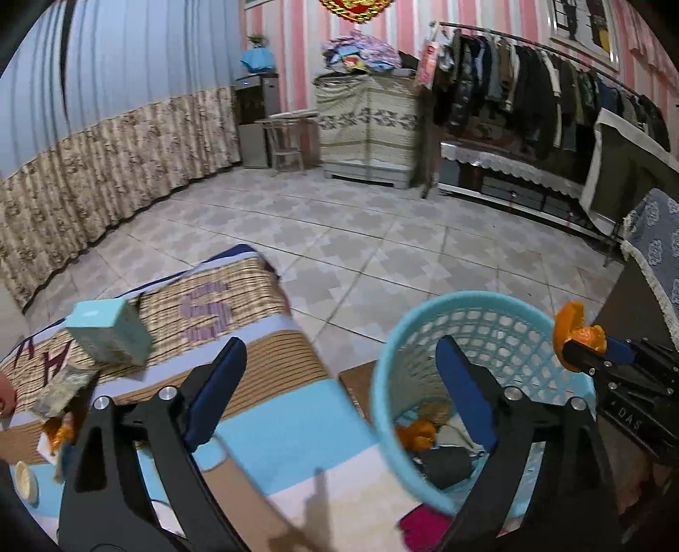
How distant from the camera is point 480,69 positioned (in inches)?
43.31

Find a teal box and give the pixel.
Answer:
(108, 336)

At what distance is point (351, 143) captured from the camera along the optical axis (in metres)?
1.836

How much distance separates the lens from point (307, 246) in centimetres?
130.6

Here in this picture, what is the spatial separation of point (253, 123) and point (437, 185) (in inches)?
74.34

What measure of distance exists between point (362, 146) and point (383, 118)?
0.281 meters

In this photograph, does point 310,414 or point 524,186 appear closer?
point 310,414

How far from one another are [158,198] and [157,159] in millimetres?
416

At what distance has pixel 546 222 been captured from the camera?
1512 mm

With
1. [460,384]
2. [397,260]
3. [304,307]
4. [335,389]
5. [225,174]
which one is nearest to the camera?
[460,384]

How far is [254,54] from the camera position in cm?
187.4

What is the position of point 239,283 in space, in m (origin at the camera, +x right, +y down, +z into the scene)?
(-0.135, 0.019, 0.337)

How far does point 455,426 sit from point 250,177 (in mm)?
2499

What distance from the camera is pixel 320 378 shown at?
23.0 cm

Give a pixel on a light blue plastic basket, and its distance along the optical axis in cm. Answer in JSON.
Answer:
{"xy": [381, 382], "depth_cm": 19.8}

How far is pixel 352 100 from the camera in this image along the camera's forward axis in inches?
63.79

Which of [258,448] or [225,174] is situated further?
[225,174]

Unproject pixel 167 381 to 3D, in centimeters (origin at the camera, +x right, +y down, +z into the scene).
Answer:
(-18.1, 11.8, 21.5)

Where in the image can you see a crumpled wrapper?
(63, 390)

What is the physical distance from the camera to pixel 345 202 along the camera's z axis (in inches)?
67.77
